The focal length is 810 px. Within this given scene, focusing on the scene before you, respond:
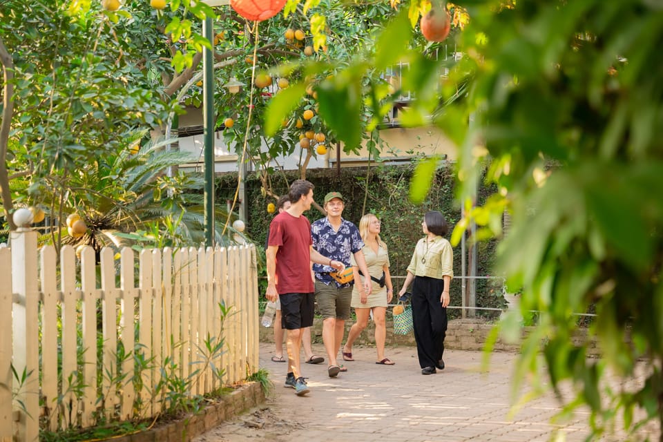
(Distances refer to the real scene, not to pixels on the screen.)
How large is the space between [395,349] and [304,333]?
3.24 m

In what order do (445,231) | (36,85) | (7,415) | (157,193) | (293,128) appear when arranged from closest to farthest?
(7,415), (36,85), (157,193), (445,231), (293,128)

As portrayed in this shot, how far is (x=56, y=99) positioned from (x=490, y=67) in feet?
15.2

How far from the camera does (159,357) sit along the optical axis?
5.69 metres

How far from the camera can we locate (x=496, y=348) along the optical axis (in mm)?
11523

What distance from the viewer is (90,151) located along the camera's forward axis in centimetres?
518

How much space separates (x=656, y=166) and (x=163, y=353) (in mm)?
5373

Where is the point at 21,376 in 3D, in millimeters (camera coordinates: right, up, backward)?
(-1749, -879, -4562)

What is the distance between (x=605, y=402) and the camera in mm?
7609

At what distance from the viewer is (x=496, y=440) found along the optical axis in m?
6.00

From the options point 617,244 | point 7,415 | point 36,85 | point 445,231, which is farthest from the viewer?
point 445,231

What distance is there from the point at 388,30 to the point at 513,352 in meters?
10.8

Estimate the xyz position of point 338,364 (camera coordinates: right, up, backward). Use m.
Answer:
(0.07, -1.60, -9.00)

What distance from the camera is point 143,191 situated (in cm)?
1167

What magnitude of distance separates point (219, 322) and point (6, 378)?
8.09 feet

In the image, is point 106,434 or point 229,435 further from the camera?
point 229,435

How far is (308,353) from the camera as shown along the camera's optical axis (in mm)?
9086

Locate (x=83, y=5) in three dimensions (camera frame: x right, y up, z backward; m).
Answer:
(-1.80, 1.56, -5.87)

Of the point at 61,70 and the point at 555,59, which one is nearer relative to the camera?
the point at 555,59

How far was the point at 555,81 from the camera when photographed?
40.1 inches

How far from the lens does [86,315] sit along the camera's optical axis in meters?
5.04

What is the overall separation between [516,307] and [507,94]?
0.30m

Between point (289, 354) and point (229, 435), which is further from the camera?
point (289, 354)
